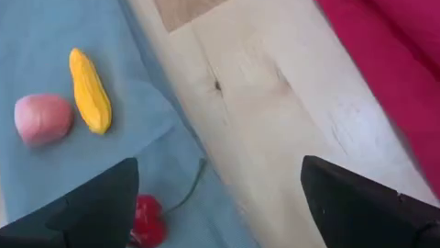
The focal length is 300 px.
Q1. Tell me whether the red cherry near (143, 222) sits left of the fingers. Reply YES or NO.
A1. YES

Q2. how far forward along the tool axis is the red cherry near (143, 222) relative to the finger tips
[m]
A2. About 0.011 metres

